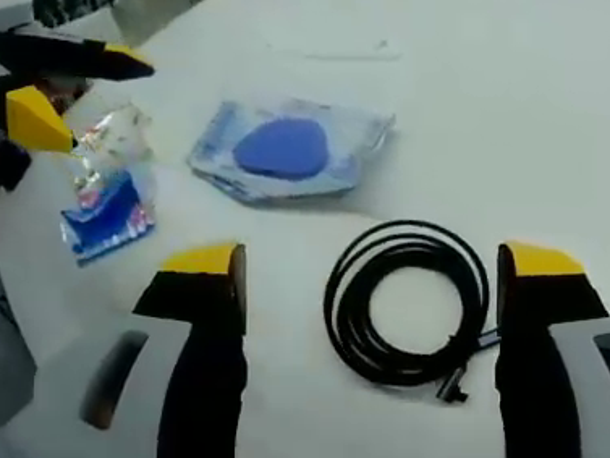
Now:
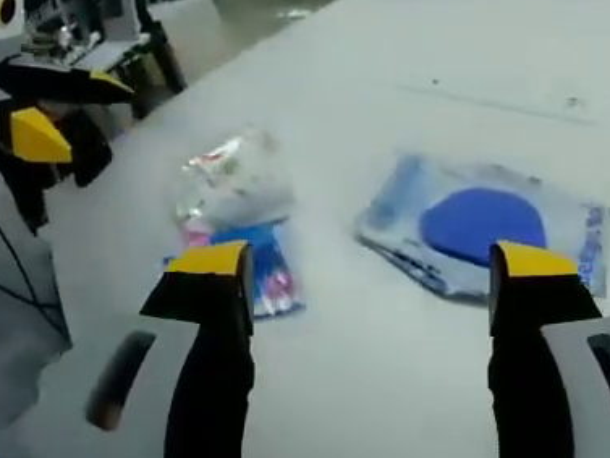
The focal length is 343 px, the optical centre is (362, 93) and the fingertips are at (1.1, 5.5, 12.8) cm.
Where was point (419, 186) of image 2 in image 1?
[234, 125]
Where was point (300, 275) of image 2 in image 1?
[152, 206]
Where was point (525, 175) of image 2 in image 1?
[319, 104]
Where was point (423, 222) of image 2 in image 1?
[236, 151]
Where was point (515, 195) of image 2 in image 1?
[309, 120]
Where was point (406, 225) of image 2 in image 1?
[224, 156]
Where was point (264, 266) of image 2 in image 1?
[129, 203]
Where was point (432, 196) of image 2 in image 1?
[244, 131]
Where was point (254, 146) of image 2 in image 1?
[126, 117]
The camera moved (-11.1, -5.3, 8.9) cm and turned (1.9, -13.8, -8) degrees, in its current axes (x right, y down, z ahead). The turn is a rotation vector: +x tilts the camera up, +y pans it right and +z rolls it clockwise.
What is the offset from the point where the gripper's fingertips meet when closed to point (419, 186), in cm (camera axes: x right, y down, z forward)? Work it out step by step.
Same point in image 1: (234, 125)
Lens distortion: too large to triangulate
Depth by eye ≈ 31.4 cm
Right of the camera ≈ 5.4 cm
Down from the camera ≈ 8.9 cm
Offset = (right, down, depth) - fingertips = (5.4, 8.9, 31.4) - (1.1, 5.5, 12.8) = (4.3, 3.4, 18.6) cm
Between the fingers? no
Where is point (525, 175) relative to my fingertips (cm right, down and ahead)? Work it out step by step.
Same point in image 1: (319, 104)
Lens distortion: too large to triangulate
Depth by eye ≈ 28.7 cm
Right of the camera ≈ 15.1 cm
Down from the camera ≈ 7.7 cm
Offset = (right, down, depth) - fingertips = (15.1, 7.7, 28.7) - (1.1, 5.5, 12.8) = (14.0, 2.2, 15.9) cm
Between the fingers? no
